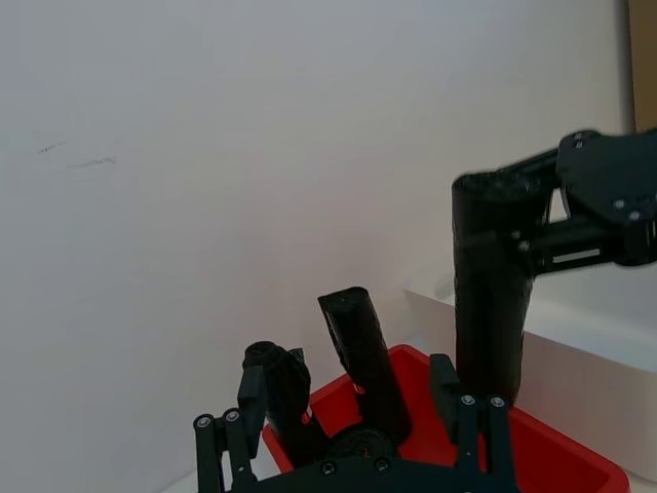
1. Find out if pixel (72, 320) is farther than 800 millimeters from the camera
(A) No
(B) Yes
(A)
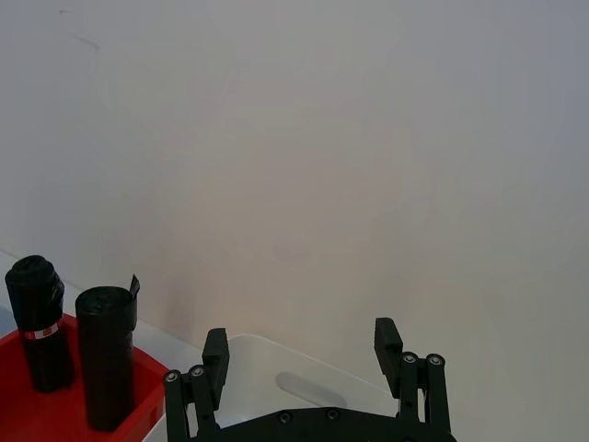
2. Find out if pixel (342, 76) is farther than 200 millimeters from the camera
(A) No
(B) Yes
(B)
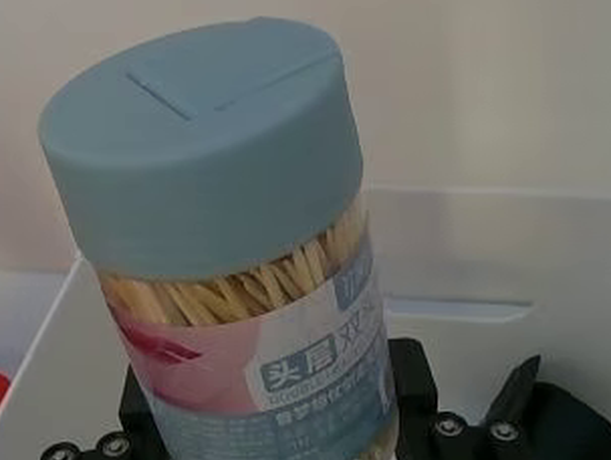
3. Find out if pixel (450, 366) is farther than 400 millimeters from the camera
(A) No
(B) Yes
(A)
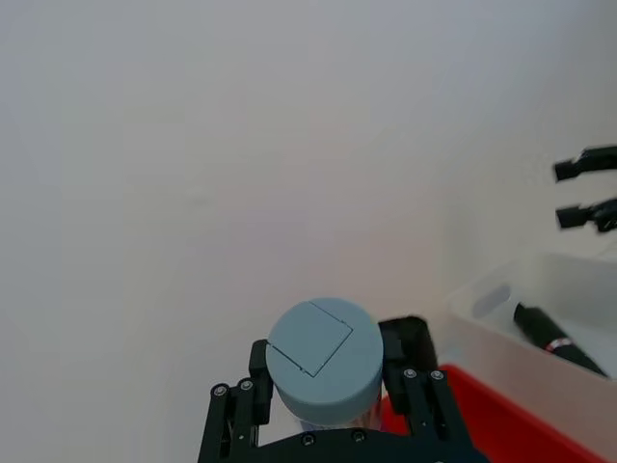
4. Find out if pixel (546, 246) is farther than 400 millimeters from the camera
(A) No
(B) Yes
(B)
